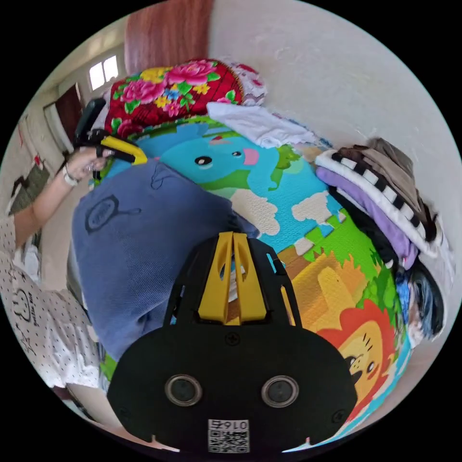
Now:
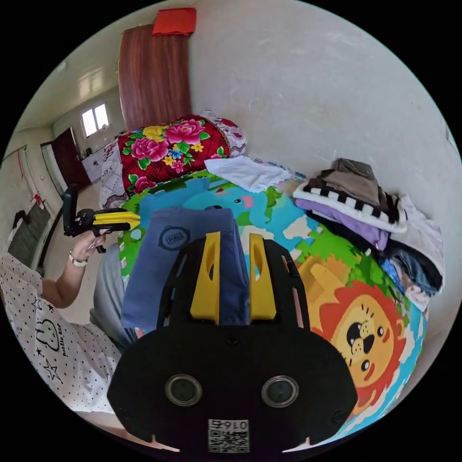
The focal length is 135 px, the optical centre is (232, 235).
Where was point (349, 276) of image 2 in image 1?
[363, 293]
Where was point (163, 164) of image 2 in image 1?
[154, 106]
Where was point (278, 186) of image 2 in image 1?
[296, 147]
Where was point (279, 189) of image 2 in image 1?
[297, 150]
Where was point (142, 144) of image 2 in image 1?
[135, 86]
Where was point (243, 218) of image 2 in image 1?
[238, 177]
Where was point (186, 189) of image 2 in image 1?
[176, 134]
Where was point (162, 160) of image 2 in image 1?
[154, 101]
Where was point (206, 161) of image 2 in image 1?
[209, 105]
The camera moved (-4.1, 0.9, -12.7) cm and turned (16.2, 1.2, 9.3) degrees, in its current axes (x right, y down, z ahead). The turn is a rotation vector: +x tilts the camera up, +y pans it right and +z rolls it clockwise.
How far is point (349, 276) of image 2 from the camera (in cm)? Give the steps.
Match in image 1: (363, 293)
Lens distortion: too large to triangulate
Estimated depth ≈ 27.5 cm
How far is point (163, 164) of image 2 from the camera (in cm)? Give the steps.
Match in image 1: (154, 106)
Lens distortion: too large to triangulate
Estimated depth ≈ 58.1 cm
